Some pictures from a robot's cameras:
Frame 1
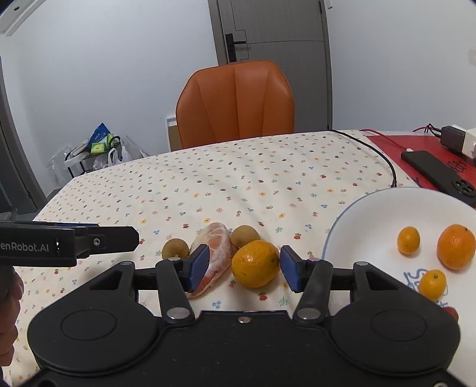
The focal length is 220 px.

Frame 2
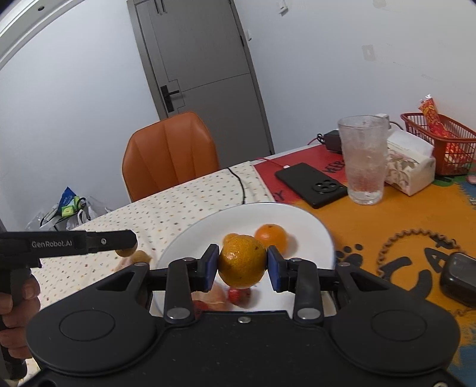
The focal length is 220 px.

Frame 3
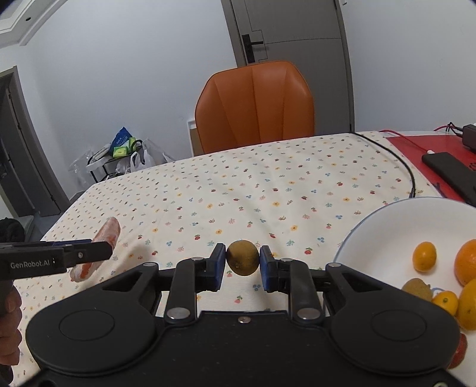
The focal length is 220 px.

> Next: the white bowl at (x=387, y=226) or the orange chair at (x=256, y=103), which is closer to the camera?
the white bowl
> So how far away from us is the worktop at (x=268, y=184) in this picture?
approximately 31.1 cm
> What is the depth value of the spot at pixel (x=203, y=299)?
approximately 18.0 cm
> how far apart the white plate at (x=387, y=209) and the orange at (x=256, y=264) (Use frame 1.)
approximately 13.7 cm
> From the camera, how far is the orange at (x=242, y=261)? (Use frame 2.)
approximately 12.2 cm
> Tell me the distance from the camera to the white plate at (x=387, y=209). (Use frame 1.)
approximately 18.3 cm
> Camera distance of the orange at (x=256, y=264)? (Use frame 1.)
approximately 15.7 cm
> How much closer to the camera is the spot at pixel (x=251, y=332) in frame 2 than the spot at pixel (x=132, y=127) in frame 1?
168.4 cm
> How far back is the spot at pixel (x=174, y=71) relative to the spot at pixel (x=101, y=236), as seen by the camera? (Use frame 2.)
approximately 142.2 cm
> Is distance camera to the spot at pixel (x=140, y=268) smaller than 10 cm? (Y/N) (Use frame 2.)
Y
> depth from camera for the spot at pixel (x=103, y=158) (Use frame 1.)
approximately 165.4 cm
